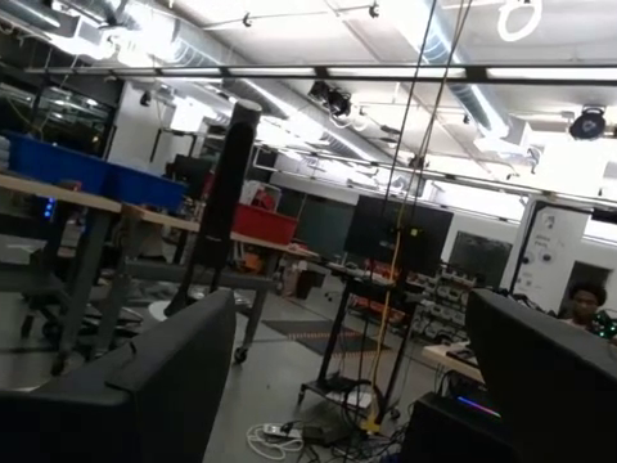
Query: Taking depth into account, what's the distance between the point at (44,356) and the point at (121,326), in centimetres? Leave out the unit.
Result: 48
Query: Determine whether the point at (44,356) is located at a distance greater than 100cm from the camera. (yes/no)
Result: yes
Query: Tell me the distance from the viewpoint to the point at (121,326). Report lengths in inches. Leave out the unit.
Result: 110
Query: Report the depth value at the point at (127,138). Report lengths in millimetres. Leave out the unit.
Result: 5139
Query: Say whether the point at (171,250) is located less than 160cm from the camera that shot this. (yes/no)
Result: no
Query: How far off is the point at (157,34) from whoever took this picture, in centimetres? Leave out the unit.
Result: 423
